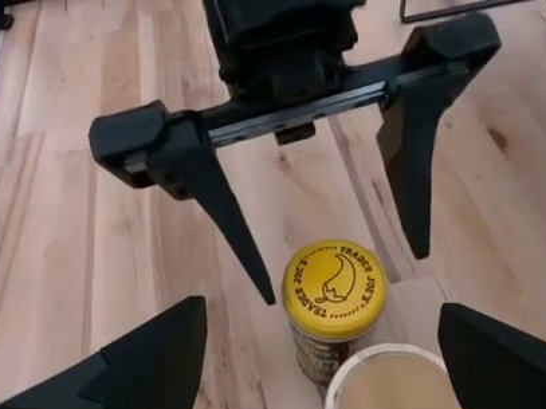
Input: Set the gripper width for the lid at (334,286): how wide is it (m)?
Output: Approximately 0.047m.
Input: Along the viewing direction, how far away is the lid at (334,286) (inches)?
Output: Estimated at 7.8in.
